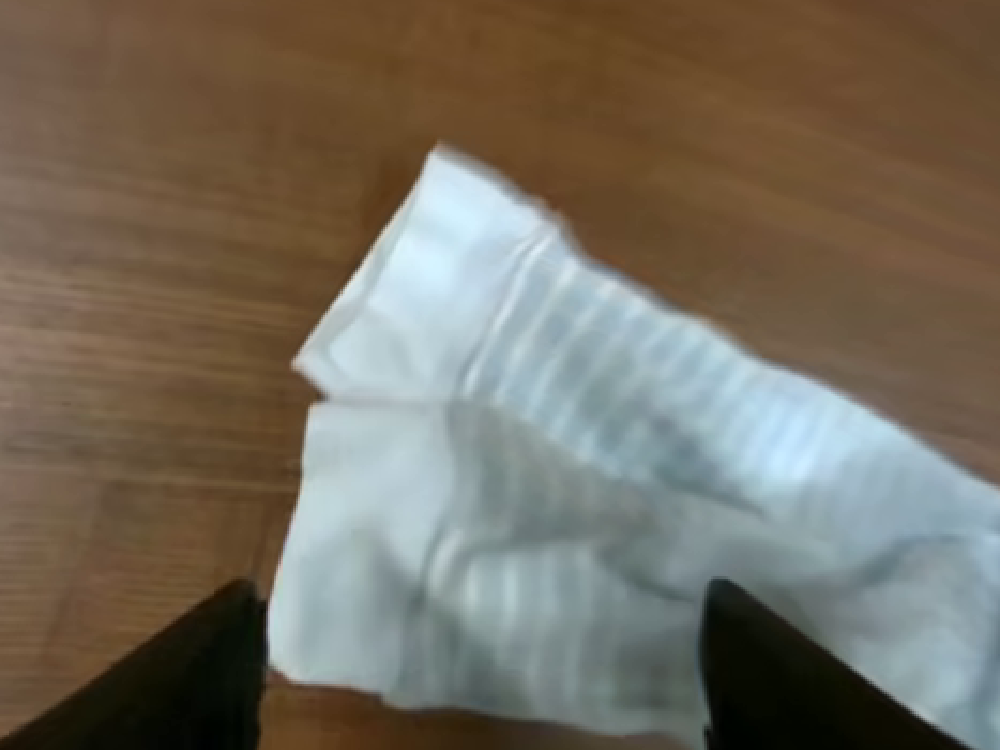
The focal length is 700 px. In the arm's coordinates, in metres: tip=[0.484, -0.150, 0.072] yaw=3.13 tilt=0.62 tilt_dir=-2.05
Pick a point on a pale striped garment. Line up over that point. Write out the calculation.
Pale striped garment: pixel (566, 461)
Spot straight below the gripper: (383, 530)
Offset right in the image ≈ 0.050 m
Offset up in the image ≈ 0.017 m
Image right, in the arm's axes = (cos(yaw), sin(yaw)) = (cos(3.13), sin(3.13)) = (-1.000, 0.012)
Image up, in the arm's axes = (-sin(yaw), cos(yaw)) = (-0.012, -1.000)
Move = offset right × image right + offset up × image up = 0.050 × (-1.000, 0.012) + 0.017 × (-0.012, -1.000) = (-0.050, -0.016) m
Target = tip + move = (0.484, -0.150) + (-0.050, -0.016) = (0.434, -0.166) m
Length of the move = √((-0.050)² + (-0.016)²) = 0.052 m
Lined up before the move (within 0.02 m)? 0.052 ≥ 0.02, so no
